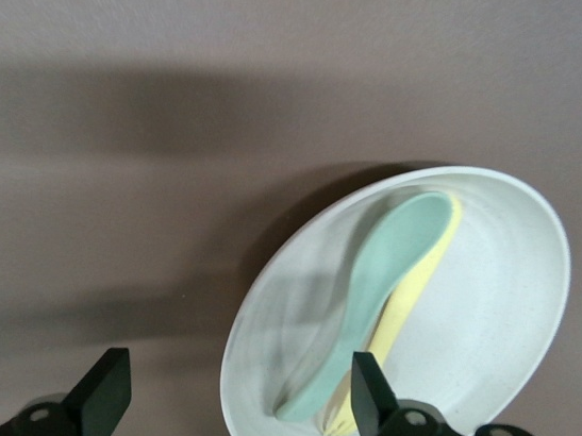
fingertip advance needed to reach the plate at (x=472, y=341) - 4 in
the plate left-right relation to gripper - right
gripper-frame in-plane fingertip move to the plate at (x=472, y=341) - 6 in right and 1 in down
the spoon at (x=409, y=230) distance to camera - 8 in
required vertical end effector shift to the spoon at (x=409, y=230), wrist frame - 2 in up
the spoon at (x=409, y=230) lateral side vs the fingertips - right
